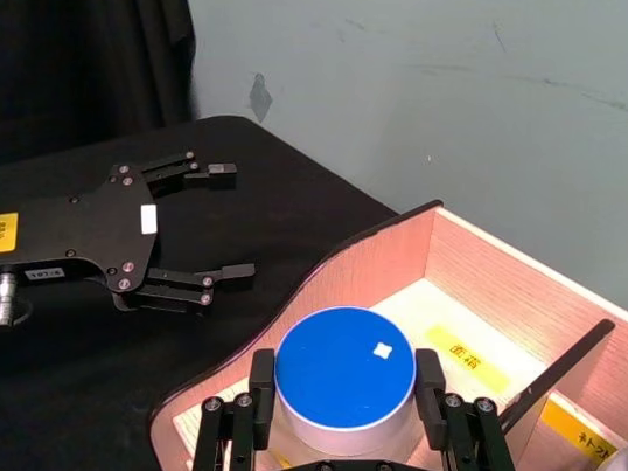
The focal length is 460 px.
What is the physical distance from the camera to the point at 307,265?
17.64 inches

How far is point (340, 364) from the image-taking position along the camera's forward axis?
0.502ft

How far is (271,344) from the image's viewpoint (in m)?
0.239

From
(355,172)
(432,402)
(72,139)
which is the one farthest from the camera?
(72,139)

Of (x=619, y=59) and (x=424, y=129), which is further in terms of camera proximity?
(x=424, y=129)

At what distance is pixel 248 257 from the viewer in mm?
460

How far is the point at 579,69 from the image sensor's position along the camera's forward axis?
313 millimetres

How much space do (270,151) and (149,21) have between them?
358mm

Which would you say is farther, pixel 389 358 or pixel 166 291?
pixel 166 291

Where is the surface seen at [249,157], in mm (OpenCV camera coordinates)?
(-91, -110, 645)

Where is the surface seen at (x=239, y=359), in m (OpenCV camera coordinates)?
(-0.037, 0.062, 0.233)

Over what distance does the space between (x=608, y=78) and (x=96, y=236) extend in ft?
1.108

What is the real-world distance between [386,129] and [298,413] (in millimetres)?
403

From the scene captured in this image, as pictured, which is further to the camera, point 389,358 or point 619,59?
point 619,59

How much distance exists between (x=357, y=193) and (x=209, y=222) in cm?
18.0

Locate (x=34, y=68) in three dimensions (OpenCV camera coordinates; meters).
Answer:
(-0.467, -0.279, 0.763)

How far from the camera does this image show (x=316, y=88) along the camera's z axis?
0.579 m

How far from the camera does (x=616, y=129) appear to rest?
1.005 ft

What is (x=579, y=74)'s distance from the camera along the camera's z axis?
1.028ft

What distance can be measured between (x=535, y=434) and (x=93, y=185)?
1.823 feet

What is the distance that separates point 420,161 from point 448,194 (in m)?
0.046

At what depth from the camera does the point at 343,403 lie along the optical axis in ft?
0.474

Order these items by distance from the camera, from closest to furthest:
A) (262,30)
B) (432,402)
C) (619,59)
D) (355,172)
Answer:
(432,402) → (619,59) → (355,172) → (262,30)
